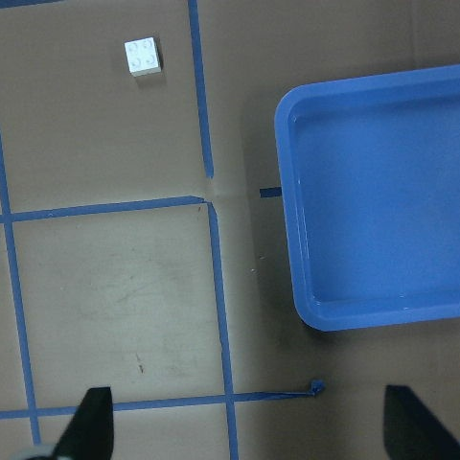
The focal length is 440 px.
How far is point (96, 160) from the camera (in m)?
0.517
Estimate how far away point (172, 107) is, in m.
0.508
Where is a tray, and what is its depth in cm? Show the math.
Location: (400, 163)
Endpoints: (395, 74), (422, 319)
Apparent size = √((422 - 395)² + (319 - 74)²) = 246 px
True size ≈ 26.4 cm
Distance = focal length · true size / apparent size = 440 · 26.4 / 246 = 47.2 cm
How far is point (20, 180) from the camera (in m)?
0.522
